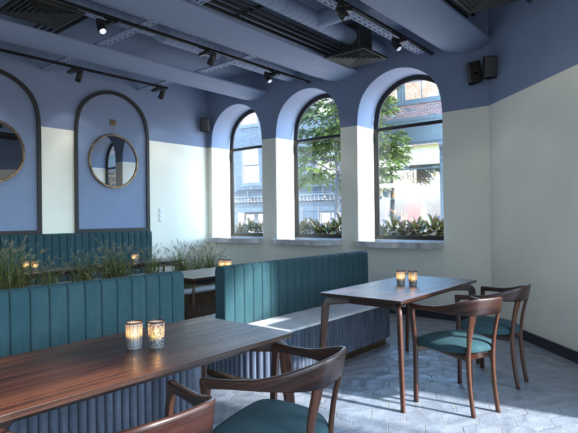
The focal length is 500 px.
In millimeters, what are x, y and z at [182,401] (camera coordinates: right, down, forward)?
(-681, 1176, 3185)

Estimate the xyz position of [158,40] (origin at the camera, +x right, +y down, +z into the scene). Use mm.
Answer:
(-1619, -2179, 6202)

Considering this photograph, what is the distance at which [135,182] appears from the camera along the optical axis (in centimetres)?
825

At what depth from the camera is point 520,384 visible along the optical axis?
13.0 feet

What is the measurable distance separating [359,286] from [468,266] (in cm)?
266

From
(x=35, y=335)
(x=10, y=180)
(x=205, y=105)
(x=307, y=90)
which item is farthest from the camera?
(x=205, y=105)

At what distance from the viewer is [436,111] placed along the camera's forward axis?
706cm

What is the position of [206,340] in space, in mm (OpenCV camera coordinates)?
(-396, 594, 2400)

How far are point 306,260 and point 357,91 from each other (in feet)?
11.3

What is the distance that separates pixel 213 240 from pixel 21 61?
4012 millimetres

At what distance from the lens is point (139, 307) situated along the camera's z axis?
3415mm

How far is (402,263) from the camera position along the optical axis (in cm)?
686

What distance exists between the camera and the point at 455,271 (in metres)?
6.38

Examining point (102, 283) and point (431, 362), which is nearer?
point (102, 283)

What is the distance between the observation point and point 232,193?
382 inches

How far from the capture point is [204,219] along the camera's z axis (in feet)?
30.7

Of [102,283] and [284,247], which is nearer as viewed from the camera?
[102,283]

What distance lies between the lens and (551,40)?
15.9ft

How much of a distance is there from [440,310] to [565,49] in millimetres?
2939

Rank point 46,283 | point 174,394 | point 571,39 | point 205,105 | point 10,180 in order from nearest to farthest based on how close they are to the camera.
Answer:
point 174,394
point 571,39
point 46,283
point 10,180
point 205,105

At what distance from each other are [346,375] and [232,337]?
2065mm

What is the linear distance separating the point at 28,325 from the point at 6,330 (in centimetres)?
12
